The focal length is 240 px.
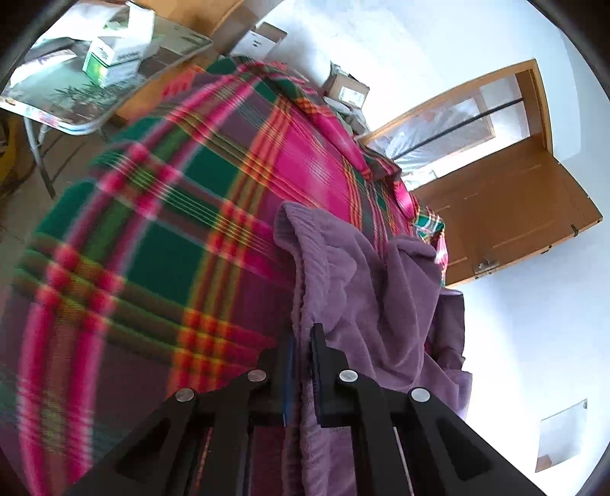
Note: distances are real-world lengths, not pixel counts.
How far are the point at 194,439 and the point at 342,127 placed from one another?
471 millimetres

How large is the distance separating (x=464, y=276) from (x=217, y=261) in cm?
147.8

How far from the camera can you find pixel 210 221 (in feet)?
0.452

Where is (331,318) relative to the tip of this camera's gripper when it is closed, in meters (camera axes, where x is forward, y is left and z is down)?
(0.013, -0.018, -0.003)

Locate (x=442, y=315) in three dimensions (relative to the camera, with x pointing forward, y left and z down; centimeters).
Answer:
(38.8, -27.0, 9.2)

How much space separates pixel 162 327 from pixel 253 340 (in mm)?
55

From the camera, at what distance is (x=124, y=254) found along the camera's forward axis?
92mm

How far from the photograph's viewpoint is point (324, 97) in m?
0.927

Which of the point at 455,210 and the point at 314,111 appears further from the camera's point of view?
the point at 455,210

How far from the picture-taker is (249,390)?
7.3 cm

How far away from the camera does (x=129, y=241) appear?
9.5cm

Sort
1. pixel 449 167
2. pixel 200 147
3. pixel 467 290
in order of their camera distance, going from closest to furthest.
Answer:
pixel 200 147, pixel 467 290, pixel 449 167

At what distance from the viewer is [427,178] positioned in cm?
179.5

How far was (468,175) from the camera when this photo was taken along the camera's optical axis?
1.473 metres

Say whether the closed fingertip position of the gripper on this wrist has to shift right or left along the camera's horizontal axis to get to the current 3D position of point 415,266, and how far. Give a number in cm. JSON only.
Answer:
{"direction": "right", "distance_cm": 14.4}

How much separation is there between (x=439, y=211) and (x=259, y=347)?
186.2 cm

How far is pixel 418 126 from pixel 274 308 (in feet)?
6.118

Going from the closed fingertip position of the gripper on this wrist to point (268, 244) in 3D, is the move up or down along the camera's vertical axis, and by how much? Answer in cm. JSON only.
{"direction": "up", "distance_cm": 5.2}

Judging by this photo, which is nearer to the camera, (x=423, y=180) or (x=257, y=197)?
(x=257, y=197)

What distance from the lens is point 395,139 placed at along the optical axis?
1.504 meters

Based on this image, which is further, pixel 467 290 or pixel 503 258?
pixel 467 290

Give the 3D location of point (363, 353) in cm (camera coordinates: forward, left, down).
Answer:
(15.1, -4.2, 5.9)

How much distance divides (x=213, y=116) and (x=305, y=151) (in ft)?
0.410

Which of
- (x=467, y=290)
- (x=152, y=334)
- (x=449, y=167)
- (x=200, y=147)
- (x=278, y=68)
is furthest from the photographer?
(x=449, y=167)

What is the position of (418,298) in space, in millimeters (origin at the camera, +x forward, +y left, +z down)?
(245, -134, 36)

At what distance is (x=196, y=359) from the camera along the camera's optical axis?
0.105 meters

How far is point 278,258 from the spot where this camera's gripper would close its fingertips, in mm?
61
